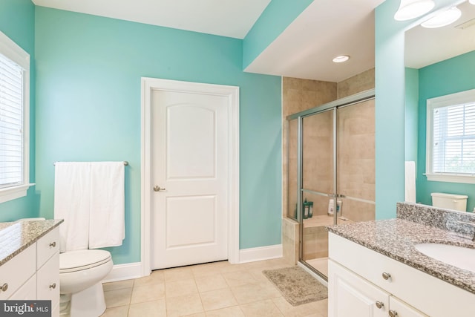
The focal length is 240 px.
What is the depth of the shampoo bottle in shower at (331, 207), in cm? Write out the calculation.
Endpoints: (331, 198), (330, 215)
True size ≈ 17.3 cm
Size in pixels = √((331 − 330)² + (215 − 198)²) = 17 px
Distance = focal length × true size ÷ size in pixels = 240 × 17.3 ÷ 17 = 244.2 cm
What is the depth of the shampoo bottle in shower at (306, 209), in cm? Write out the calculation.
Endpoints: (306, 198), (305, 219)
True size ≈ 22.7 cm
Size in pixels = √((306 − 305)² + (219 − 198)²) = 21 px
Distance = focal length × true size ÷ size in pixels = 240 × 22.7 ÷ 21 = 259.4 cm
